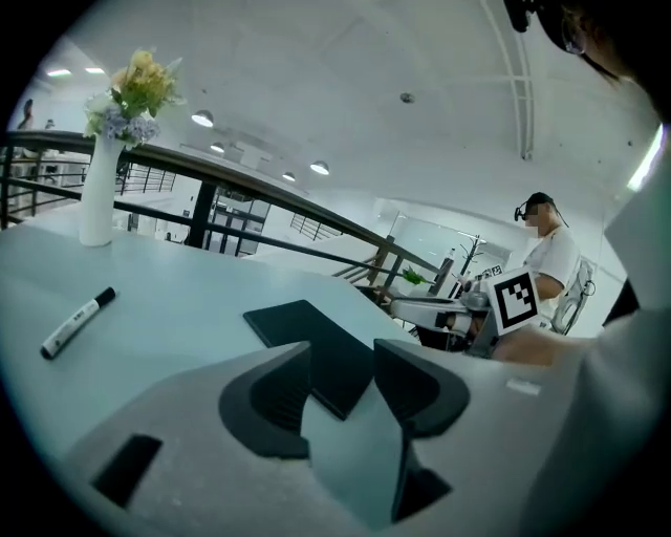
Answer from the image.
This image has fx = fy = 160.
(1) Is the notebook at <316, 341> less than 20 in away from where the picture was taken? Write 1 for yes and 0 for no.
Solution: 1
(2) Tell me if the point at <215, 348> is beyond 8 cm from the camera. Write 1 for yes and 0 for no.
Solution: 1
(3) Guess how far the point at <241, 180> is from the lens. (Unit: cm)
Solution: 50.8
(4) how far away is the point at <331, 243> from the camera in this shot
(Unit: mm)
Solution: 2595
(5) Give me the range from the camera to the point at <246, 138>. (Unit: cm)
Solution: 369.6
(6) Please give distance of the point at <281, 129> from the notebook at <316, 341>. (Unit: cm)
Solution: 538.2
